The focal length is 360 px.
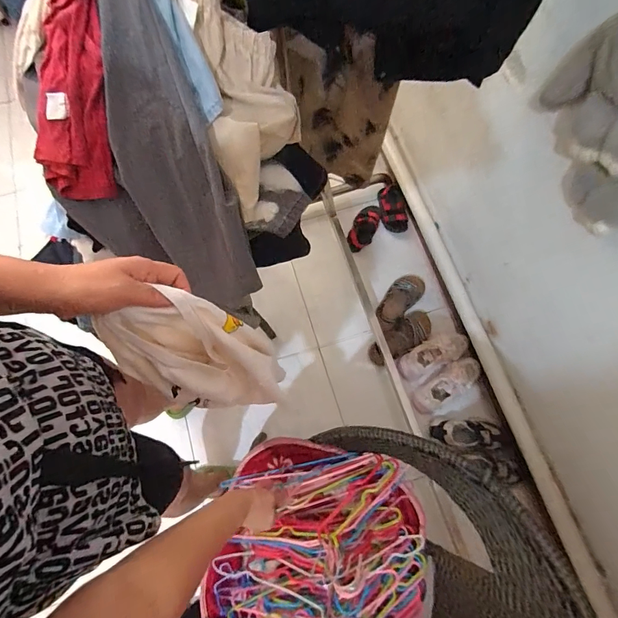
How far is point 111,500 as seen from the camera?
1.324 feet

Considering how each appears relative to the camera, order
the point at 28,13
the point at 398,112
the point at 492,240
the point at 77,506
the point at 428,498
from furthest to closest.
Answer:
the point at 428,498
the point at 398,112
the point at 492,240
the point at 28,13
the point at 77,506

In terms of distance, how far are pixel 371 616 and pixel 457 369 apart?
0.733 metres

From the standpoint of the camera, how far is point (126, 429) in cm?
47.7

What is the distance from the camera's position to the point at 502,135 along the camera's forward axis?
825 millimetres

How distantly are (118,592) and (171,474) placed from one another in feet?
0.978

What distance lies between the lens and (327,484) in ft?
2.354

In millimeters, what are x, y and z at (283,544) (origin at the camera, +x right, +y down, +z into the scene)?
(-46, 428, 657)

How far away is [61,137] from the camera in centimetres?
53.6

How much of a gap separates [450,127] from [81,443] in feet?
3.509

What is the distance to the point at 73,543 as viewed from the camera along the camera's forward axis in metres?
0.344

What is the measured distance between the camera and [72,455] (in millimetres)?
347

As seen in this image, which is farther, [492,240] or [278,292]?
[278,292]

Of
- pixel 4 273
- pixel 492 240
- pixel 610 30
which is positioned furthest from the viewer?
pixel 492 240

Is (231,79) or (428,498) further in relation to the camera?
(428,498)

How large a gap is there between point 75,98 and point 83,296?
0.377 meters

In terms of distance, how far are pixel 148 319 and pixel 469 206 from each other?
97.4 centimetres

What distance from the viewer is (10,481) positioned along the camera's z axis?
0.769 ft

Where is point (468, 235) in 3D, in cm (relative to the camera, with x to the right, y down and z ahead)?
(48.0, -22.0, 109.0)

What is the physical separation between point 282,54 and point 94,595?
0.927 m

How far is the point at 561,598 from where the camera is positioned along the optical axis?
1.421 ft

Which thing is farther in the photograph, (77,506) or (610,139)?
(610,139)

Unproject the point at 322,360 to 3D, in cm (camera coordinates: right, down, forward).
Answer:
(4.5, 17.6, 123.3)
